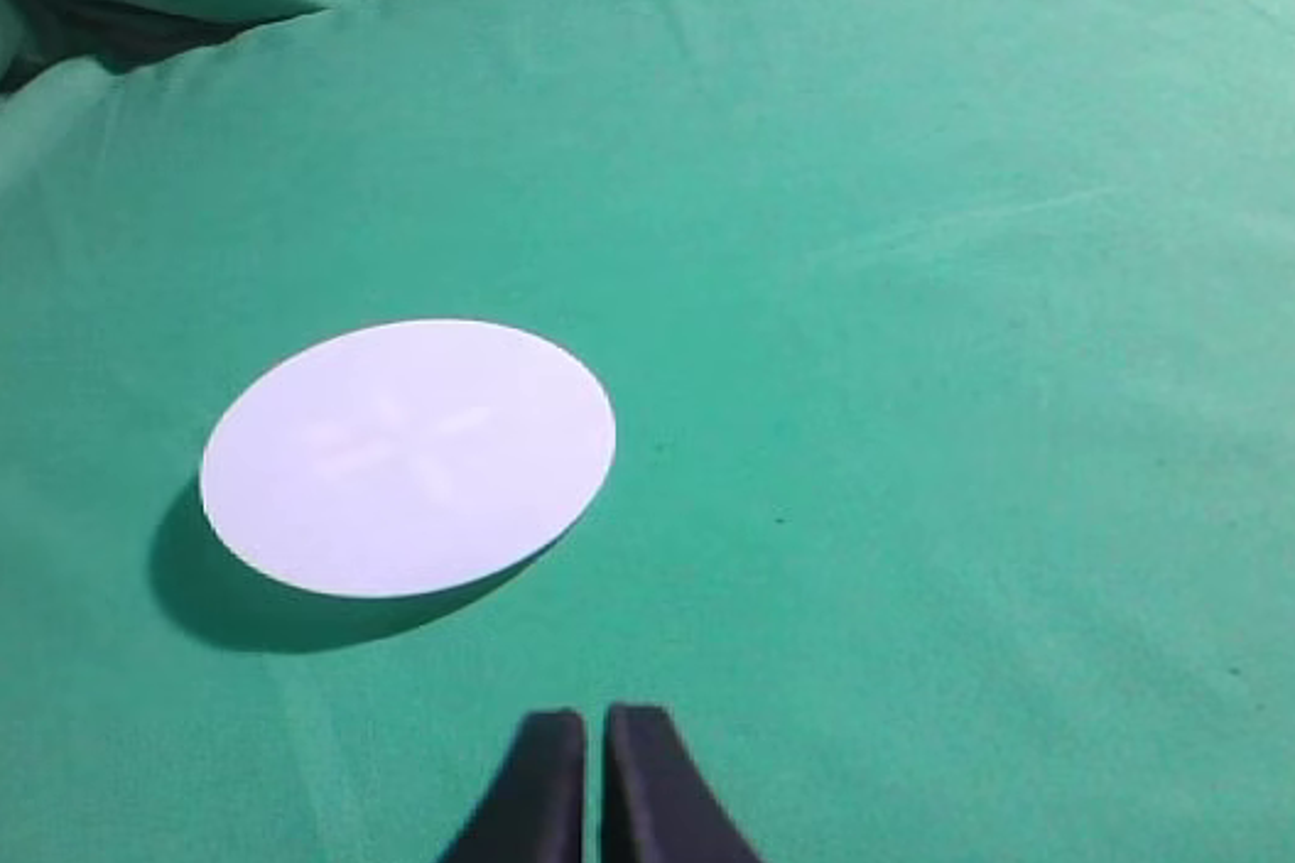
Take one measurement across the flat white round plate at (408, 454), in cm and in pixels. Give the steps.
Physical size ≈ 12.0 cm
Edge pixels: (202, 458), (614, 458)
Size in the image = 614 - 202 = 412 px
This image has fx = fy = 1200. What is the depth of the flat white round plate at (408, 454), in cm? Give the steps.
Distance = focal length × physical size / size in the image = 1200 × 12.0 / 412 = 35.0 cm
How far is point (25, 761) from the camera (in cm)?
29.5
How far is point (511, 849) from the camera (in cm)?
8.9
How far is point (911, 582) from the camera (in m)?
0.280
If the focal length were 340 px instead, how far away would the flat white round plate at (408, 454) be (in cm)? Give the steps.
Distance = focal length × physical size / size in the image = 340 × 12.0 / 412 = 9.9 cm
